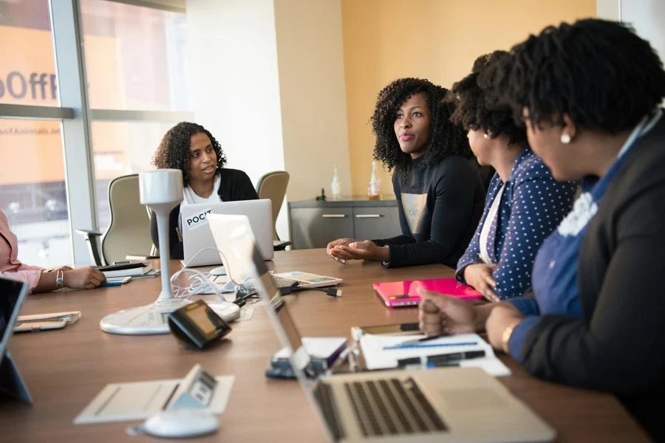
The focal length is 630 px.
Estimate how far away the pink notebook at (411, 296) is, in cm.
180.4
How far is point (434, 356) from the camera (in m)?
1.229
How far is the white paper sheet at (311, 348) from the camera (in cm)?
128.6
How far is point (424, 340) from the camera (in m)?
1.296
